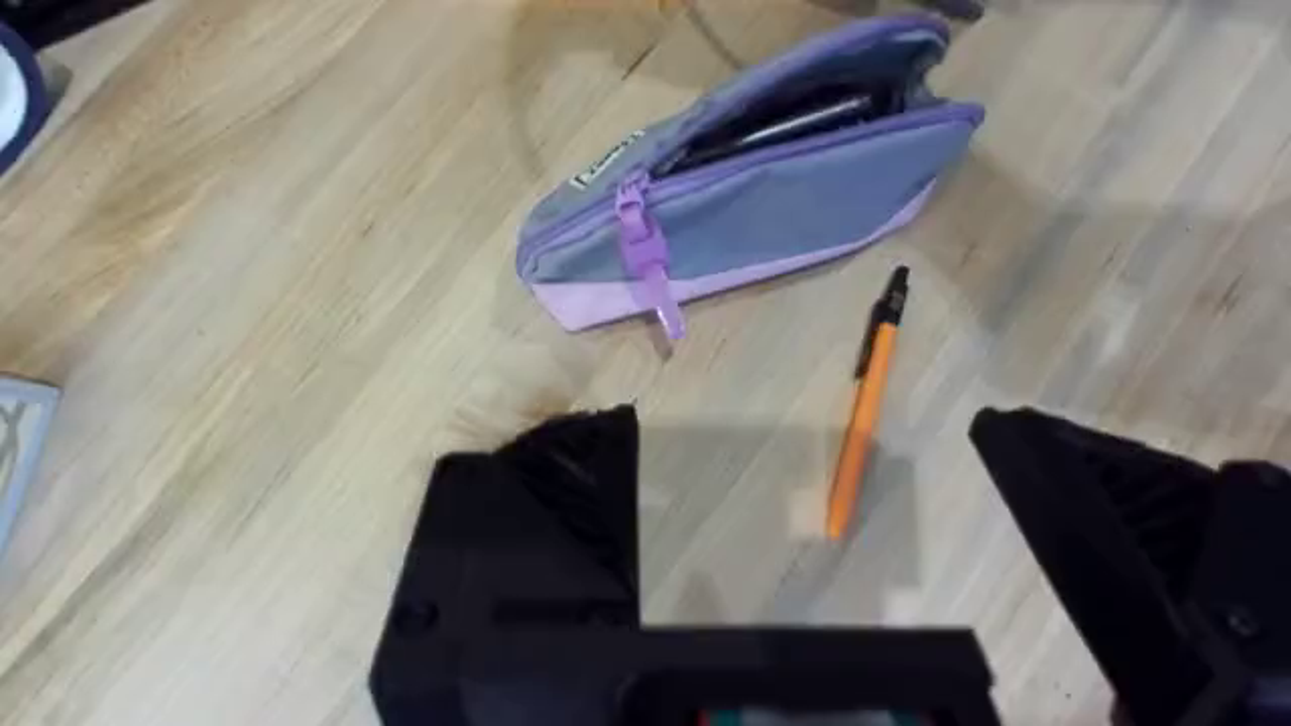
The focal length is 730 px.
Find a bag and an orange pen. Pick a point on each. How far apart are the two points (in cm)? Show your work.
Bag: pixel (751, 180), depth ~ 30.3 cm
Orange pen: pixel (868, 406), depth ~ 37.7 cm
Offset across the image ~ 12.0 cm
Depth offset = 37.7 - 30.3 = 7.4 cm
Distance = sqrt(offset across the image**2 + depth offset**2) = sqrt(12.0**2 + 7.4**2) = 14.1 cm
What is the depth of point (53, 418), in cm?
37.8
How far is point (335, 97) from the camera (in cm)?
41.0
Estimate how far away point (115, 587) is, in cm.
36.5
